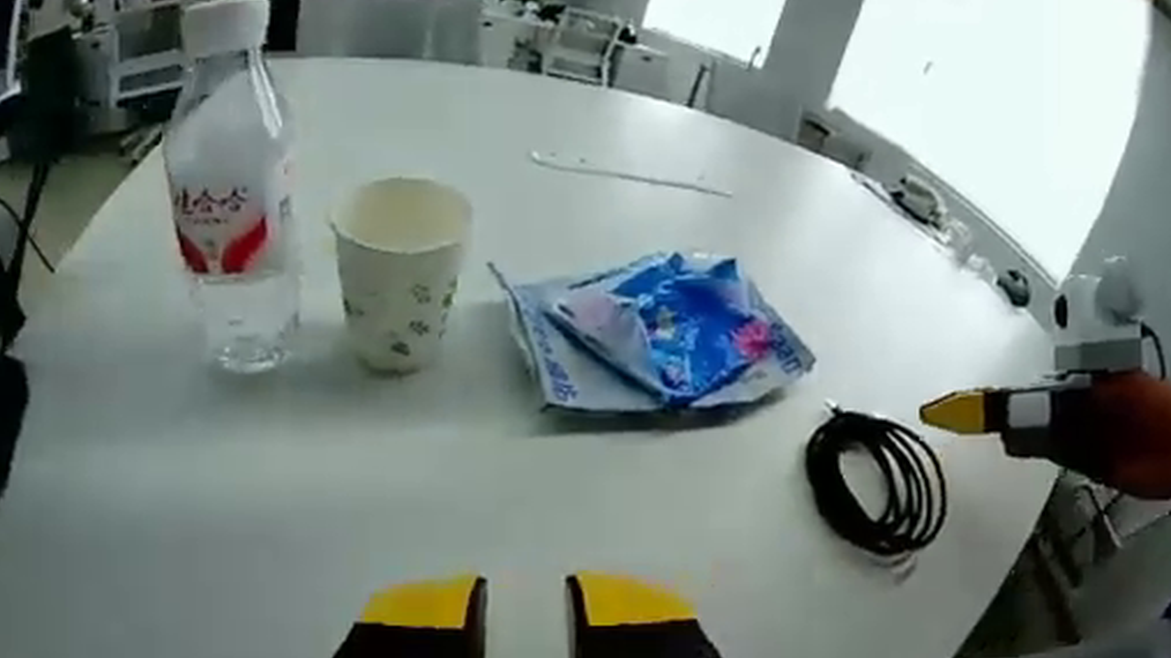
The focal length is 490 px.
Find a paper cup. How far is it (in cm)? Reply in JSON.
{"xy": [403, 229], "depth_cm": 23.4}
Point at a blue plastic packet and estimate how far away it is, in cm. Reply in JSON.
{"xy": [675, 322], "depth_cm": 29.3}
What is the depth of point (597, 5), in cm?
404.6
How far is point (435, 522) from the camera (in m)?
0.191
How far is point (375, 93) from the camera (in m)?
0.617
